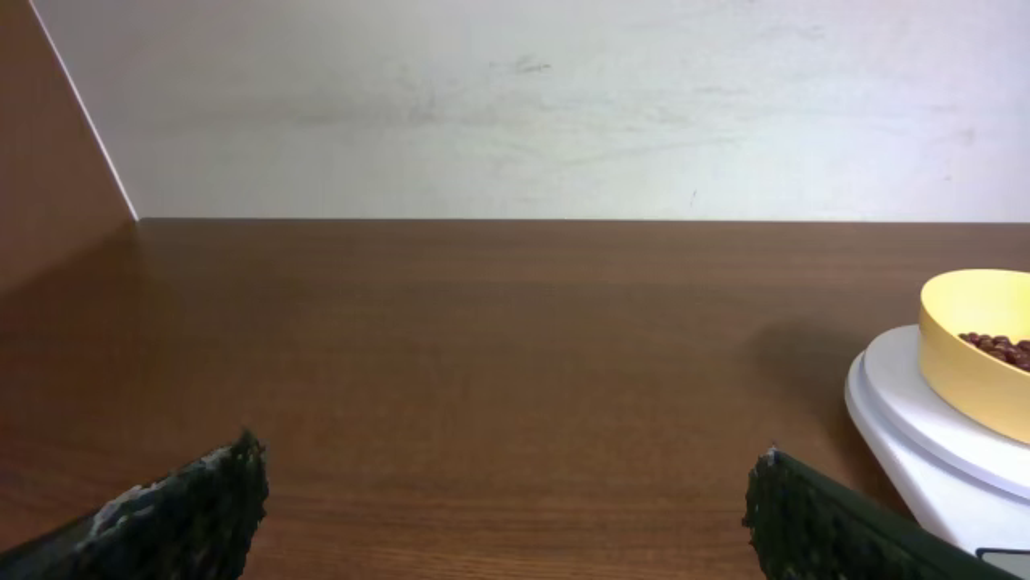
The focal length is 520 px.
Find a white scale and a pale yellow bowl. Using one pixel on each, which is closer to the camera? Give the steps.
White scale: pixel (956, 466), depth ≈ 26.2 cm
Pale yellow bowl: pixel (974, 298), depth ≈ 31.6 cm
Compare the depths: 26.2 < 31.6
Closer to the camera: white scale
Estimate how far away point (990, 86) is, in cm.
51.2
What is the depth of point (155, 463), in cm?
32.0
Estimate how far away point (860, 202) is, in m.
0.583
